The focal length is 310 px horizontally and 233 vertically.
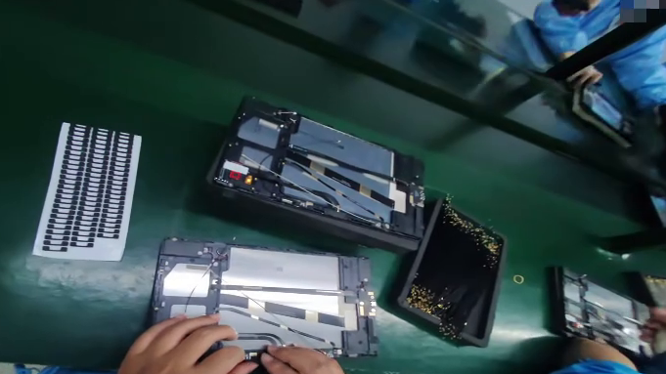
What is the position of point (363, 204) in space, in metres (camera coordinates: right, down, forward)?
(0.031, 0.027, 0.355)

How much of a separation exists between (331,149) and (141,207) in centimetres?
22.5

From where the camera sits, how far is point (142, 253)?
267 mm

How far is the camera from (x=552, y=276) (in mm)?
607

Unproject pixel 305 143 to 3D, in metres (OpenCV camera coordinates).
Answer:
(-0.033, -0.060, 0.362)

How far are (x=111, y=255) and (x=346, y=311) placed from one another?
26.2 cm

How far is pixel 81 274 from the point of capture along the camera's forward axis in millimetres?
223

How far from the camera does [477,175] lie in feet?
2.598

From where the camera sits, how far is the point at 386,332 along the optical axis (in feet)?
1.188

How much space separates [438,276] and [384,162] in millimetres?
220

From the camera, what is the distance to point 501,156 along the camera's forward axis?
0.879 m

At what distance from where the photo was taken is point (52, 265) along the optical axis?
21.4 cm

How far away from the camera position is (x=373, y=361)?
32.4cm

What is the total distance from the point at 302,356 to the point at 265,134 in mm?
290

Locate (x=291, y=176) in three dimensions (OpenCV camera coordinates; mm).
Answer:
(-43, -14, 324)

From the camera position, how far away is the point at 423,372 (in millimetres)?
356
